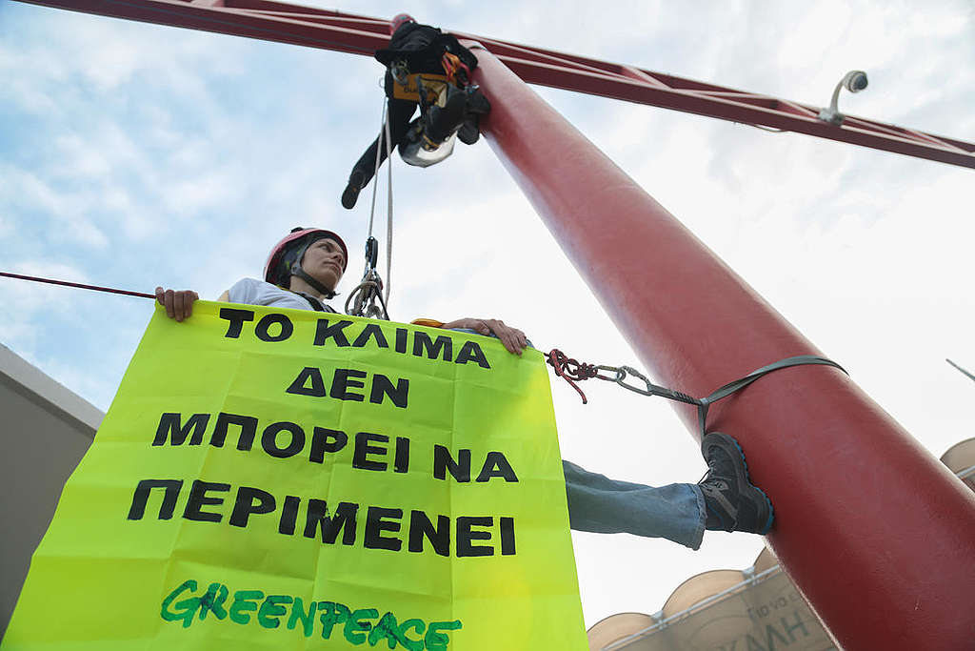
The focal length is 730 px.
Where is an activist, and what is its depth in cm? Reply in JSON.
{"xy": [585, 491], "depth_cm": 167.0}
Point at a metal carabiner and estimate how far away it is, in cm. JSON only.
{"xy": [652, 388], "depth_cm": 187.4}
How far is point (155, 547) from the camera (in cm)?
126.9
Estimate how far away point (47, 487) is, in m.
2.07
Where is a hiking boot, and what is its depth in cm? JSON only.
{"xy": [731, 489], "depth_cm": 163.3}
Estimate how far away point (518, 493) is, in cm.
149.2
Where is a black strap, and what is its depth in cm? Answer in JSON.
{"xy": [714, 394], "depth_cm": 179.6}
